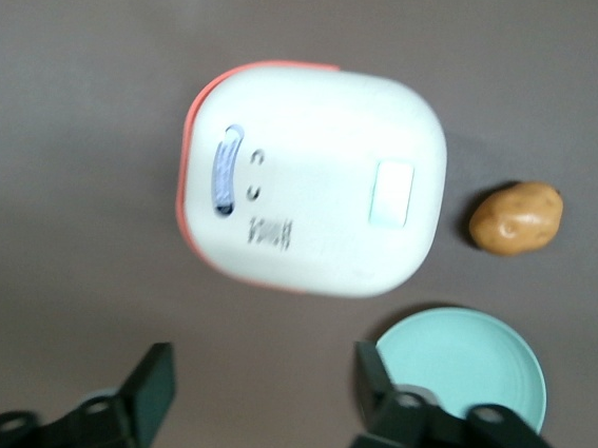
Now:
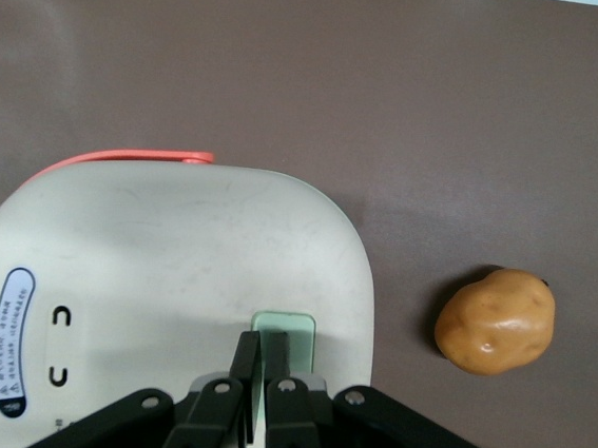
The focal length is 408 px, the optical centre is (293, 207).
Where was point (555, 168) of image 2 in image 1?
[578, 108]
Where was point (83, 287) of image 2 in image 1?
[271, 140]
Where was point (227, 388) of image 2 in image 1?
on the gripper
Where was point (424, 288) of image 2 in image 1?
[463, 194]
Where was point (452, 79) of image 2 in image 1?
[505, 32]
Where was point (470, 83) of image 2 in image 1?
[519, 36]
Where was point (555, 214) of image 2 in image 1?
[573, 145]
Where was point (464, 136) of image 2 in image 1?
[508, 79]
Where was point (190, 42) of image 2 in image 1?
out of view
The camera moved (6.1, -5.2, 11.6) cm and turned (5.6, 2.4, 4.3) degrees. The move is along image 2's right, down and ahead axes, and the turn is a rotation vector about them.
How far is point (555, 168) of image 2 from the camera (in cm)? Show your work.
Match in image 1: (578, 108)
Lens distortion: small
Without the rotation = (578, 108) rotated by (-5.6, -2.4, -4.3) degrees = (542, 132)
Disparity in y = 132 - 168 = -36 px
Pixels from centre = 132 - 207 = -75 px
Depth = (focal length × move down - pixels from centre × move ahead) / disparity = (408 × (-5.2) - (-75) × 11.6) / (-36) = (-2121.6 - (-870)) / (-36) = -1251.6 / (-36) = 34.8 cm
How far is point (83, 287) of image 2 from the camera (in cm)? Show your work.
Match in image 1: (271, 140)
Lens distortion: small
Without the rotation = (271, 140) rotated by (-5.6, -2.4, -4.3) degrees = (251, 183)
Disparity in x = 251 - 83 = 168 px
Pixels from centre = 251 - 293 = -42 px
Depth = (focal length × move right - pixels from centre × move ahead) / disparity = (408 × 6.1 - (-42) × 11.6) / 168 = (2488.8 - (-487.2)) / 168 = 2976 / 168 = 17.7 cm
